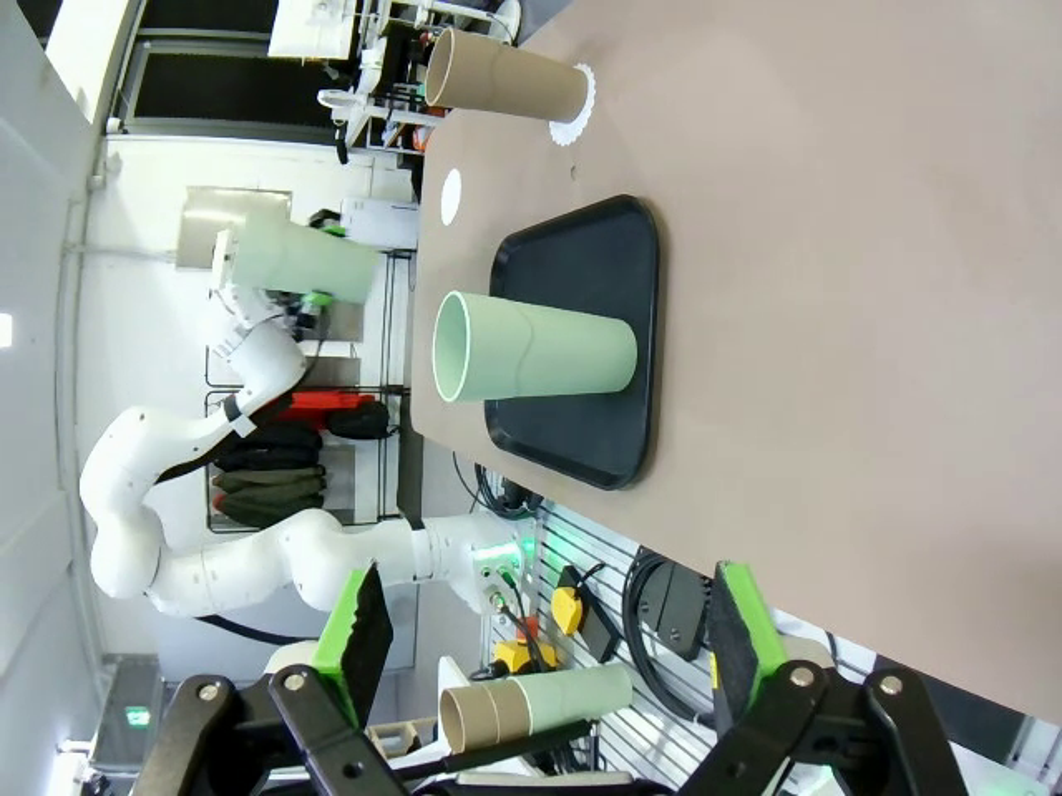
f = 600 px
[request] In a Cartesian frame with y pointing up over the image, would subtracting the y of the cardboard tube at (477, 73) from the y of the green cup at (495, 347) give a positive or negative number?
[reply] negative
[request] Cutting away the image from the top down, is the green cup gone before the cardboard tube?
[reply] no
